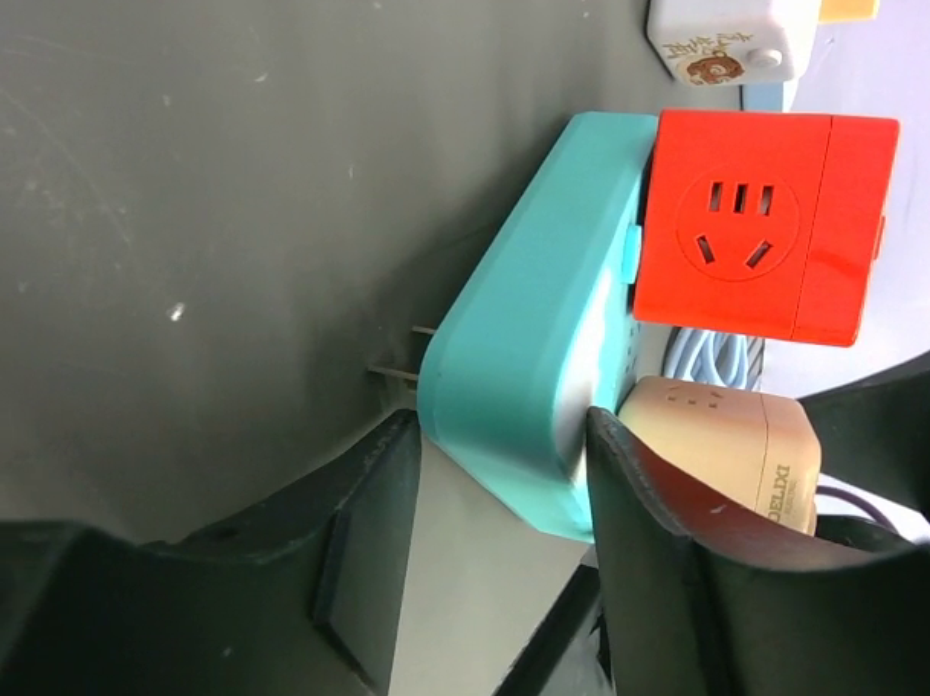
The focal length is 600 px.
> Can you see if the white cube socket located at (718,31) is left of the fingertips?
no
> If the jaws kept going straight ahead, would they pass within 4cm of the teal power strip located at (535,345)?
yes
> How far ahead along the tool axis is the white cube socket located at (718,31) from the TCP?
around 0.159m
